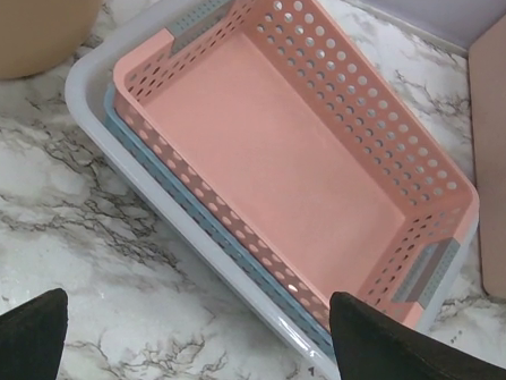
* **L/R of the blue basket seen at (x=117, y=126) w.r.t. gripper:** left
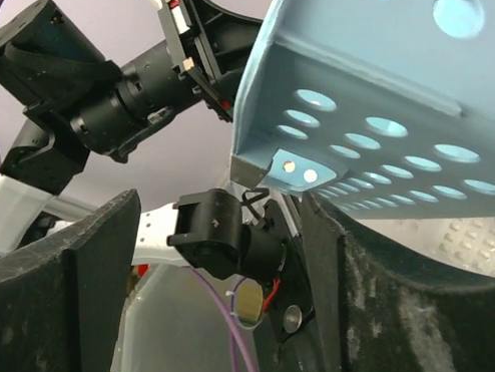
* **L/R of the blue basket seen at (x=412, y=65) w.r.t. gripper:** right
